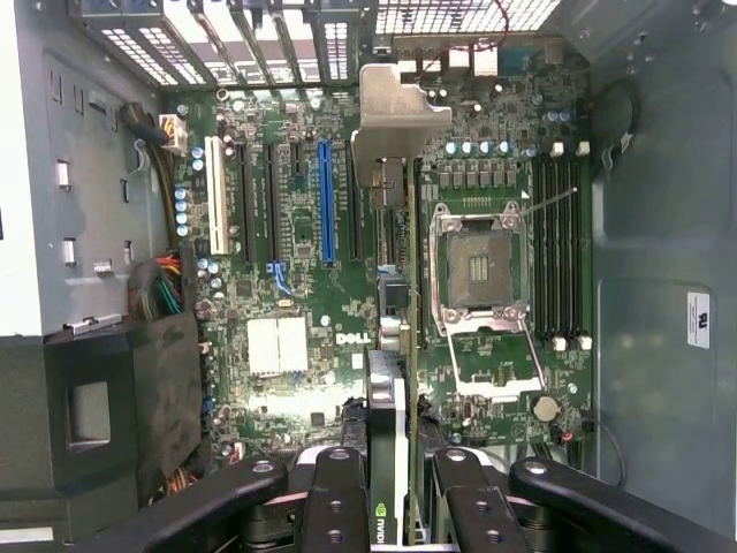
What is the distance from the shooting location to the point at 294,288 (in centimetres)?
35.0

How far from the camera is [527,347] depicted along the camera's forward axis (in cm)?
35.8

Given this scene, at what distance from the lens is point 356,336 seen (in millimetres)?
354

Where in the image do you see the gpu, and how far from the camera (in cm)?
[389, 444], 13.3 cm

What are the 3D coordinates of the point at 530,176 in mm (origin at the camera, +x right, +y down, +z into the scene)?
(126, -81, 351)

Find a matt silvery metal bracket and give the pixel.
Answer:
(396, 115)

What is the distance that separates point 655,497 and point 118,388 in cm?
32.9

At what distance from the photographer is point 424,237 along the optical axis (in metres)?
0.350

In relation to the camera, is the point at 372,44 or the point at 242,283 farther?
the point at 242,283

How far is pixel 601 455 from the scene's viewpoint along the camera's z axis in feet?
1.160

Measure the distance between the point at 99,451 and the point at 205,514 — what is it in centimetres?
17.9

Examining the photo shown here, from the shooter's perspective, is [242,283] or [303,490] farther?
[242,283]

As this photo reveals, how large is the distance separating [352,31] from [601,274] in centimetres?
25.0

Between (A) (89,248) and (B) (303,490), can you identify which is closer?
(B) (303,490)

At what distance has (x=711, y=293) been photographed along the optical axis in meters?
0.238

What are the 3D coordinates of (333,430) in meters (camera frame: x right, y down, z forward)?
(-0.027, 0.118, 0.358)

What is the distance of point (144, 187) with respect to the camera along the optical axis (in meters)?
0.311

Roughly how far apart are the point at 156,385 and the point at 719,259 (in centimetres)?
31.3

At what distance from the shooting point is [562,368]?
14.22 inches
